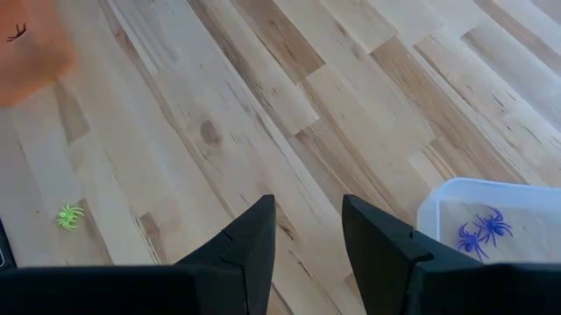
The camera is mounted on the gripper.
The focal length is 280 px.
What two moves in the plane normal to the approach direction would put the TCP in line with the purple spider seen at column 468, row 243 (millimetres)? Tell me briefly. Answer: That's 156 millimeters right and 110 millimeters down.
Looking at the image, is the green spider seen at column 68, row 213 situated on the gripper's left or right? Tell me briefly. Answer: I'm going with left.
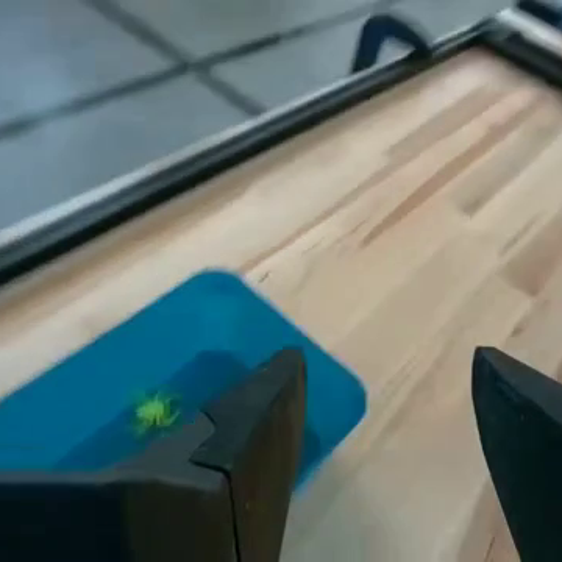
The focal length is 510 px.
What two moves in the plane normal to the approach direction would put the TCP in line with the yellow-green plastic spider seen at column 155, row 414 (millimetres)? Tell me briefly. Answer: That's 127 millimeters left and 122 millimeters down.
